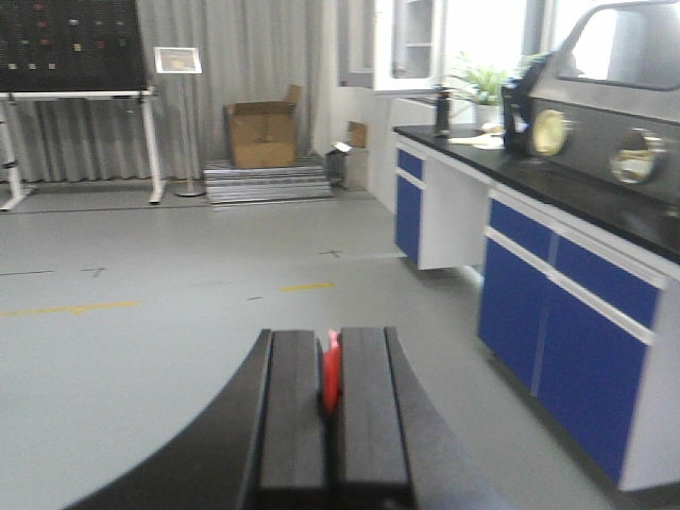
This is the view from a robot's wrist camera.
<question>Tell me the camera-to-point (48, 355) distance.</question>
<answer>That's 201 cm.</answer>
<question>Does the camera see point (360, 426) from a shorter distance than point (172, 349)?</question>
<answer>Yes.</answer>
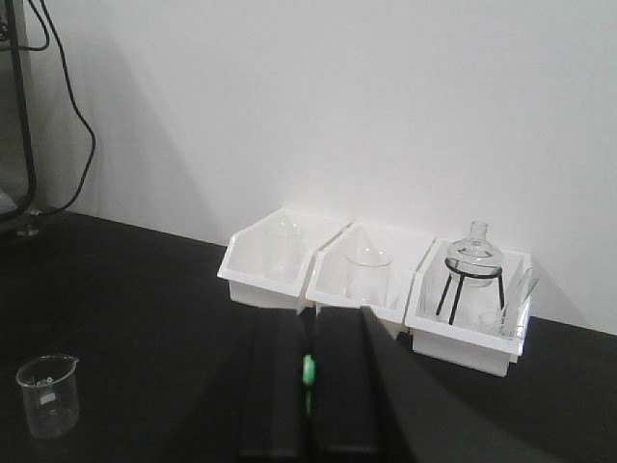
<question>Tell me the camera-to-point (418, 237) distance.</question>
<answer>That's 87 cm.</answer>
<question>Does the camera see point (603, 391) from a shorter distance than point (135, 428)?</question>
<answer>No.</answer>
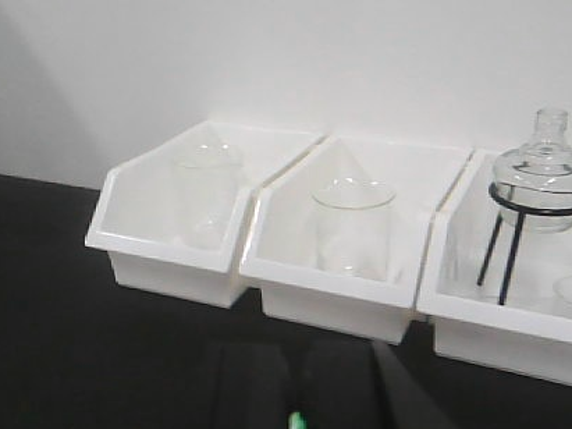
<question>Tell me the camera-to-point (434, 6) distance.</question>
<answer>That's 66 cm.</answer>
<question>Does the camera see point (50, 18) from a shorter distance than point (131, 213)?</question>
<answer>No.</answer>
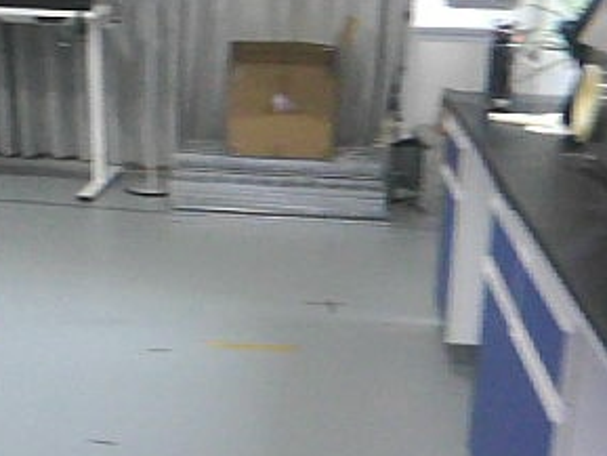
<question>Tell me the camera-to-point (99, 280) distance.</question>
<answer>That's 357 cm.</answer>
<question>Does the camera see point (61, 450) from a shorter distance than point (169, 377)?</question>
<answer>Yes.</answer>
